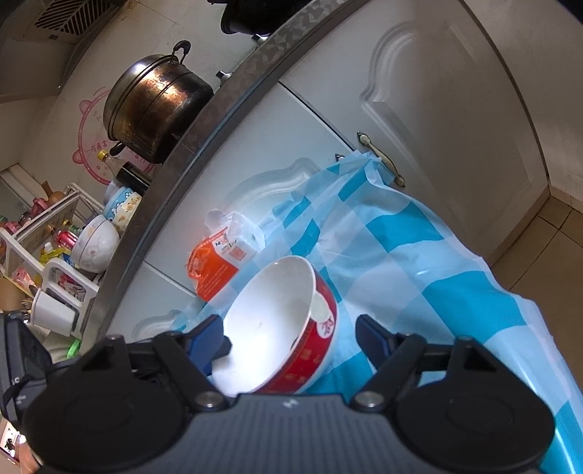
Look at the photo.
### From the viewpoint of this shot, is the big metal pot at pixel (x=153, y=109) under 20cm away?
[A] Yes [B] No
B

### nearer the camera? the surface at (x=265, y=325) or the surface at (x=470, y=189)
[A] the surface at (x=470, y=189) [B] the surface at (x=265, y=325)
B

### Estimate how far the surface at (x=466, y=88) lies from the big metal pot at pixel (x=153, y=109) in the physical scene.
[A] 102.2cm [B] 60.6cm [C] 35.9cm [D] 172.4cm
B

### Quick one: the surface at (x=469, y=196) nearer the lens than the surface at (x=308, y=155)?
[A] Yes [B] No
B

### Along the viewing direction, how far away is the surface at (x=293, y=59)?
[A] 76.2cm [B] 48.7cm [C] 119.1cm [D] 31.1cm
D

